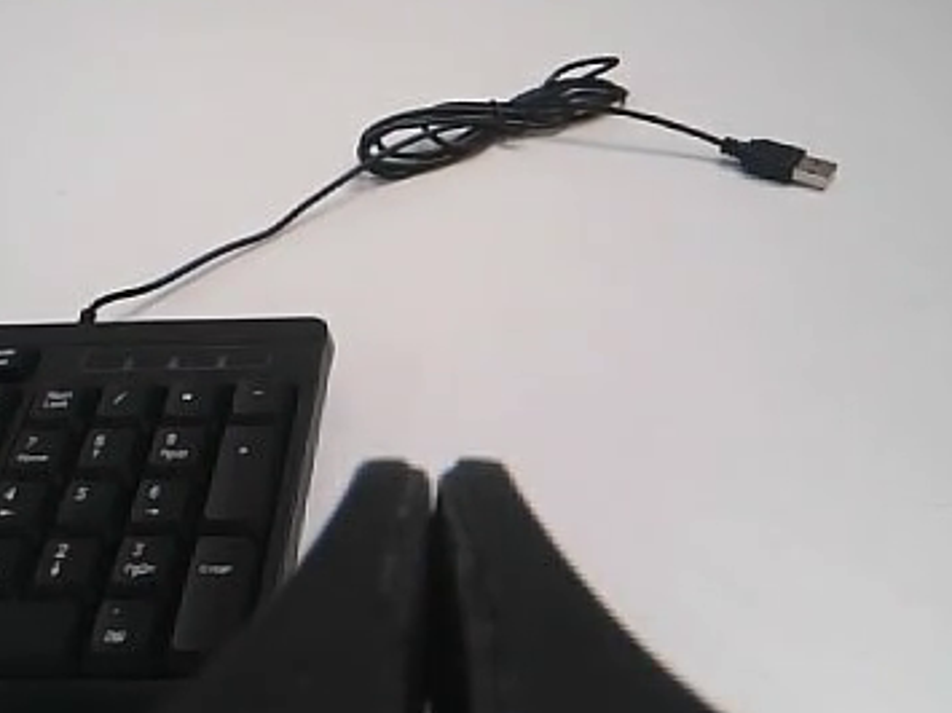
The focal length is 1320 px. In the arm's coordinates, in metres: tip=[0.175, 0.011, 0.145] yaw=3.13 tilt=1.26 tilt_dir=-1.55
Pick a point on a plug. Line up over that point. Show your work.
Plug: pixel (795, 164)
Spot straight below the gripper: below the image
Offset right in the image ≈ 0.125 m
Offset up in the image ≈ 0.321 m
Image right, in the arm's axes = (cos(yaw), sin(yaw)) = (cos(3.13), sin(3.13)) = (-1.000, 0.012)
Image up, in the arm's axes = (-sin(yaw), cos(yaw)) = (-0.012, -1.000)
Move = offset right × image right + offset up × image up = 0.125 × (-1.000, 0.012) + 0.321 × (-0.012, -1.000) = (-0.129, -0.320) m
Target = tip + move = (0.175, 0.011) + (-0.129, -0.320) = (0.046, -0.309) m
Distance to move = √((-0.129)² + (-0.320)²) = 0.345 m
Already lined up (within 0.02 m)? 0.345 ≥ 0.02, so no
